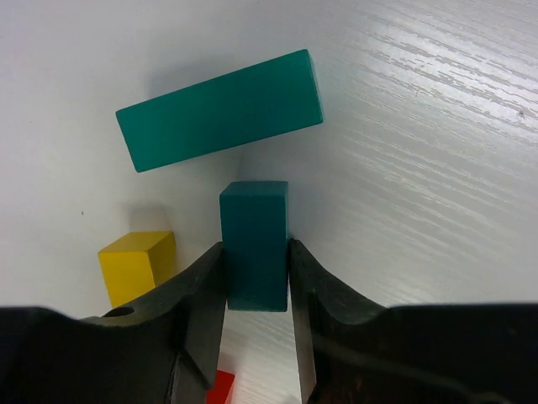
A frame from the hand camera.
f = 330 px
What would a ruler say the teal block at <253, 205> is, lengthwise? Tell me briefly.
It's 52 mm long.
60 mm of clearance, enough for the teal block at <253, 205>? (yes/no)
yes
Depth of the teal block at <253, 205> from the viewer? Tell me briefly.
Roughly 127 mm from the viewpoint.
